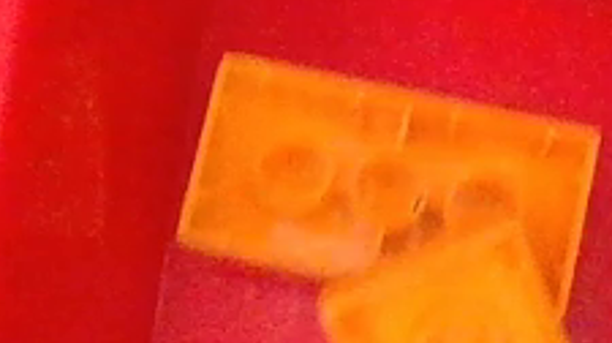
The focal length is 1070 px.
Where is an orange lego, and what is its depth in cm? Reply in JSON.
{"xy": [327, 175], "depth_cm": 17.7}
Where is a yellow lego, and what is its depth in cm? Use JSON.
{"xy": [447, 338], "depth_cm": 16.5}
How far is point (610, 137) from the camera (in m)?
0.196
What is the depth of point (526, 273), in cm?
16.5
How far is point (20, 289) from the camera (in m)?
0.133
